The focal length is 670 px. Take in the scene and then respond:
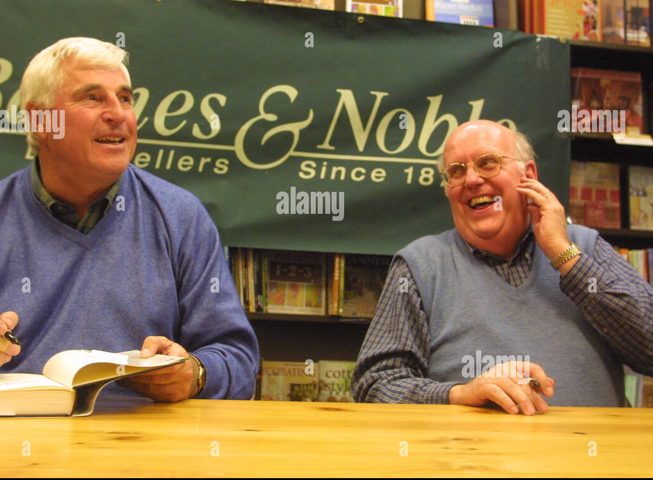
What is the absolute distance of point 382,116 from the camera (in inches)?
103

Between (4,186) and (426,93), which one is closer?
(4,186)

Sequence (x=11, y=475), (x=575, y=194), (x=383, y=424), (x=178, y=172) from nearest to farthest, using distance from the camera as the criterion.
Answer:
(x=11, y=475)
(x=383, y=424)
(x=178, y=172)
(x=575, y=194)

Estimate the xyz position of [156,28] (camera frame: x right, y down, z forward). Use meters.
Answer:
(-0.63, -0.79, 2.47)

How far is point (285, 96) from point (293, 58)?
0.15m

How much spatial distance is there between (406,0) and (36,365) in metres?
2.36

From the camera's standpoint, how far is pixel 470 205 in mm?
1766

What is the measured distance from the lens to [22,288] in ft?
4.48

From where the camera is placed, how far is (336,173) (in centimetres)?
258

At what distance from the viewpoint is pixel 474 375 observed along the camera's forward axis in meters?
1.56

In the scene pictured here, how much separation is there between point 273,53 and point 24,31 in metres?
0.90

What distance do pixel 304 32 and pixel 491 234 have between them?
4.18 feet

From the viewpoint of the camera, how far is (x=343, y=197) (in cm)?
258

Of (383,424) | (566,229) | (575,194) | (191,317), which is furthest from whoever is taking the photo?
(575,194)

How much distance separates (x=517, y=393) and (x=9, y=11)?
2.19m

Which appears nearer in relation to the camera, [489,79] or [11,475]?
[11,475]

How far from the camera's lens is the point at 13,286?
137cm

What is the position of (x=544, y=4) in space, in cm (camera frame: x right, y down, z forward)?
(92, -100, 285)

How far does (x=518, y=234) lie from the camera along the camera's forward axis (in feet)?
5.80

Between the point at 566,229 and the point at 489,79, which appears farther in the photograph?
the point at 489,79

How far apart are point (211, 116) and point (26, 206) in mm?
1141

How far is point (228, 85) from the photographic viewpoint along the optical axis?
2.52 meters

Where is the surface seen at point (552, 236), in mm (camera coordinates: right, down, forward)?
(545, -8, 1628)
